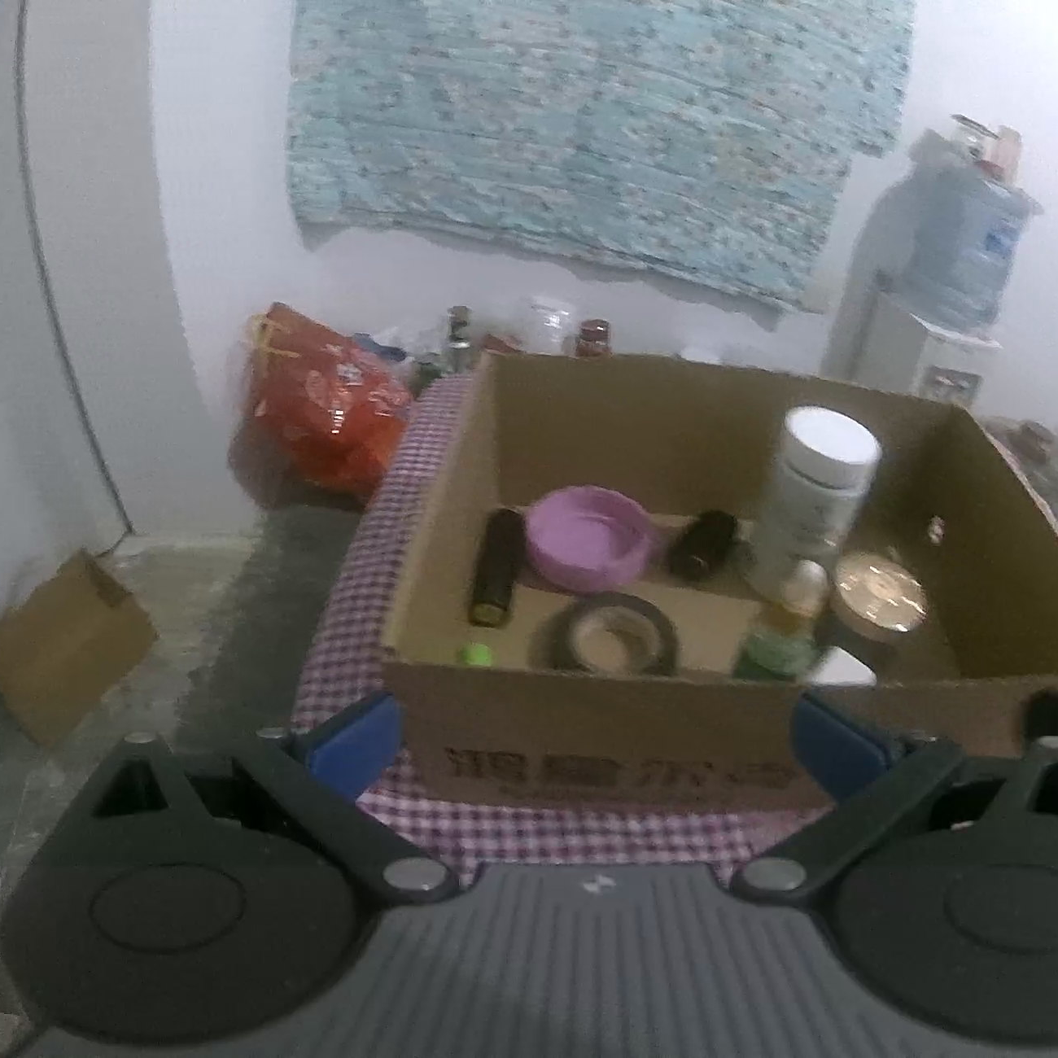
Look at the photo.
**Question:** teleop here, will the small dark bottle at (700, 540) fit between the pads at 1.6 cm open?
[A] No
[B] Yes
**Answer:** [A]

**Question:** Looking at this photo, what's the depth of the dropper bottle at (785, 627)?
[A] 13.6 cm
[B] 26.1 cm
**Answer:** [B]

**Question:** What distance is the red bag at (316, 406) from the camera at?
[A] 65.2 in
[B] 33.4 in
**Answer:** [B]

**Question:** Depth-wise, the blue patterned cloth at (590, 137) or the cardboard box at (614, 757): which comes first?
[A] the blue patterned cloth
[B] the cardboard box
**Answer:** [B]

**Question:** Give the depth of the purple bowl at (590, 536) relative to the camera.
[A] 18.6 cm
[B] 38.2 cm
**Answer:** [B]

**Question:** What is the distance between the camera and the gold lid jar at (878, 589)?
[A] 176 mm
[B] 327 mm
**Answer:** [B]

